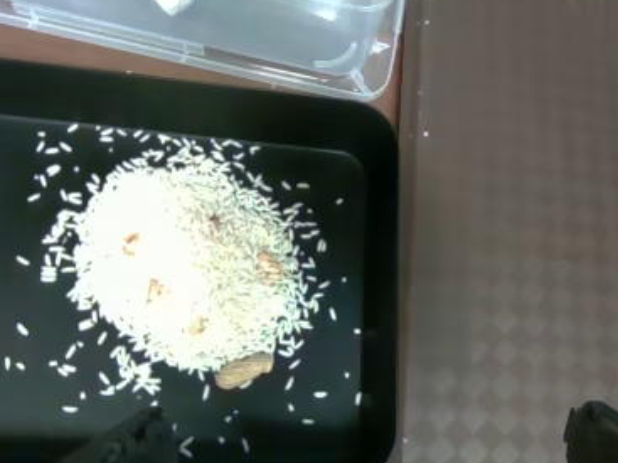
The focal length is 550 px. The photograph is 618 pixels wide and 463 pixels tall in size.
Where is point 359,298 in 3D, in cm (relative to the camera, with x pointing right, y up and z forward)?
(2.8, -3.6, 29.2)

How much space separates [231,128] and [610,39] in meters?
0.272

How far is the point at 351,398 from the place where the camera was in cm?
27.7

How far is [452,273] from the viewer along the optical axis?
301mm

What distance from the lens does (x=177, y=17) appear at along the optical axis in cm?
31.2

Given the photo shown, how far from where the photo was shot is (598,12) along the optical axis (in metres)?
0.372

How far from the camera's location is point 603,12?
1.222 ft

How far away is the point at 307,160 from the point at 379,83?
0.067 metres

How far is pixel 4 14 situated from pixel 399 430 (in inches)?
12.08

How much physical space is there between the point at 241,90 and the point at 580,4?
25.9 cm

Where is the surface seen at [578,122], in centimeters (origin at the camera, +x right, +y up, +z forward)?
(17.6, 7.2, 34.1)

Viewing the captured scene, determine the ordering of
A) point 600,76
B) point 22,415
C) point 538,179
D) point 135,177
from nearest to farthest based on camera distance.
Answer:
1. point 22,415
2. point 135,177
3. point 538,179
4. point 600,76

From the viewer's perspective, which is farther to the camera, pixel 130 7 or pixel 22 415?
pixel 130 7

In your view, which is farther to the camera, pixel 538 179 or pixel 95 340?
pixel 538 179

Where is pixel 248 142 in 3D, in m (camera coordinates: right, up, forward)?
(-0.033, 0.050, 0.315)

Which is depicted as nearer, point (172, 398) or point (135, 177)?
point (172, 398)

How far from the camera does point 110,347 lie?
10.77 inches

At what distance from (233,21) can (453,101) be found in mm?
139

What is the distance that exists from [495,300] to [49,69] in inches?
10.25

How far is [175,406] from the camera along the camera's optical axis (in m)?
0.268

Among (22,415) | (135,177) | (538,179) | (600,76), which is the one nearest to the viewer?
(22,415)

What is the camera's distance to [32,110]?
11.90 inches

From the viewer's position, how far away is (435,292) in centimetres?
29.7
